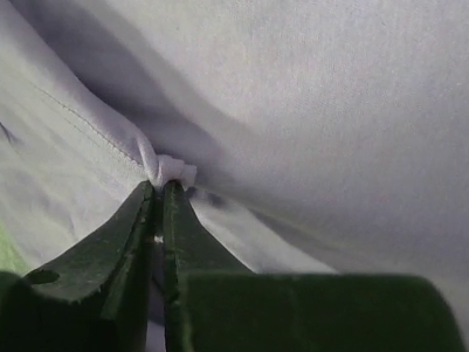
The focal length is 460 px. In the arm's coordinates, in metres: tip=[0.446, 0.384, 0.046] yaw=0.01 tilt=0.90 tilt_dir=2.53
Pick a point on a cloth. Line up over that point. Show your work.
Cloth: at (326, 53)
Spot straight below the gripper: (190, 178)
Offset right in the image ≈ 0.041 m
Offset up in the image ≈ 0.050 m
Image right, in the arm's axes = (cos(yaw), sin(yaw)) = (cos(0.01), sin(0.01)) = (1.000, 0.010)
Image up, in the arm's axes = (-sin(yaw), cos(yaw)) = (-0.010, 1.000)
Move = offset right · image right + offset up · image up = 0.041 · (1.000, 0.010) + 0.050 · (-0.010, 1.000) = (0.041, 0.050) m
Goal = tip + move = (0.446, 0.384) + (0.041, 0.050) = (0.487, 0.434) m
Length of the move = √(0.041² + 0.050²) = 0.065 m
Already lined up (within 0.02 m)? 0.065 ≥ 0.02, so no
